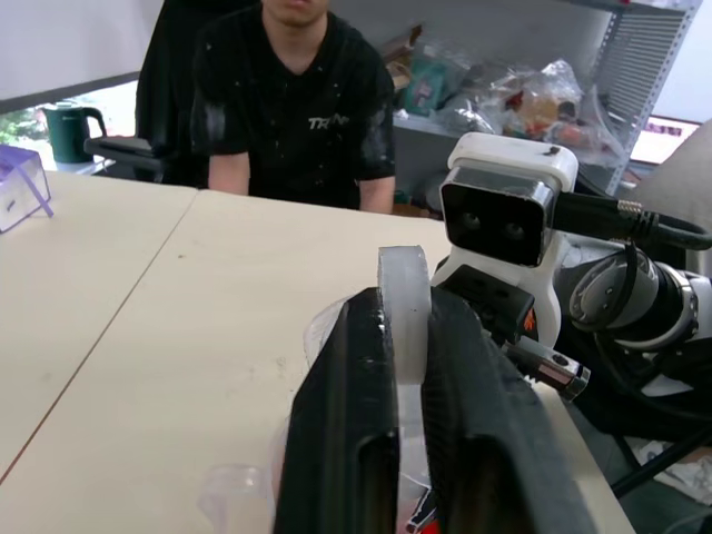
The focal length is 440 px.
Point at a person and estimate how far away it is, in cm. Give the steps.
Location: (295, 100)
Opposite edges: (193, 106), (392, 106)
Size in pixels = 392 − 193 = 199 px
Real size ≈ 39.4 cm
Distance from the camera = focal length × real size / size in pixels = 440 × 39.4 / 199 = 87.1 cm
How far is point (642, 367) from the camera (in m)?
0.31
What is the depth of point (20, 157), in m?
0.45
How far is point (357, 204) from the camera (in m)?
0.96
